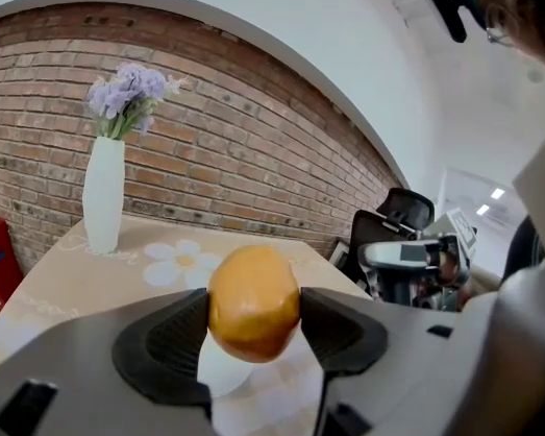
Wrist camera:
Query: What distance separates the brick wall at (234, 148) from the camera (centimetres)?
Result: Maybe 56.0 cm.
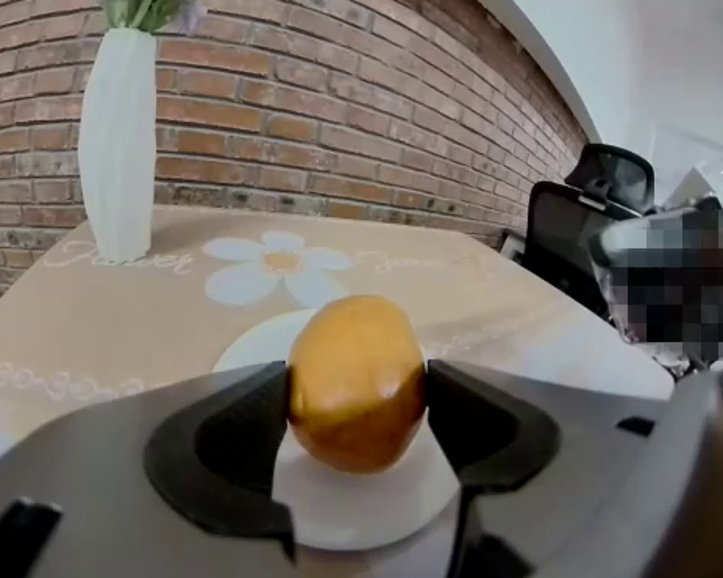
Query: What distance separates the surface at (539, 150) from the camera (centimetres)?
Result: Maybe 81.9 cm.
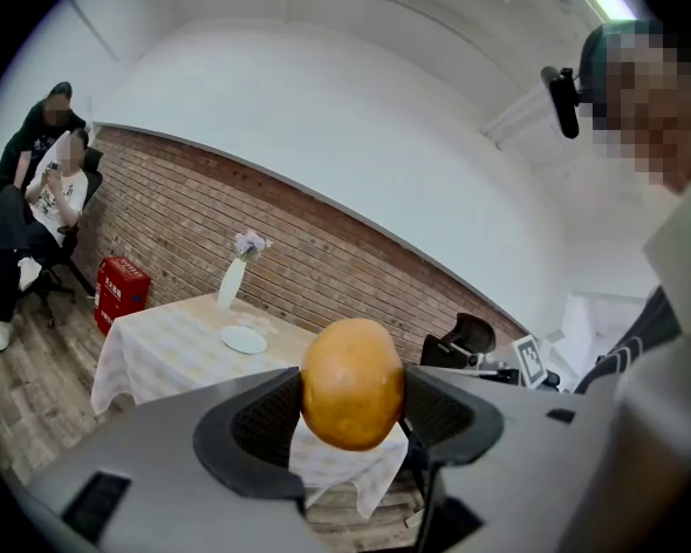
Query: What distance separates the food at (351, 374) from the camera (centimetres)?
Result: Maybe 9.7 cm.
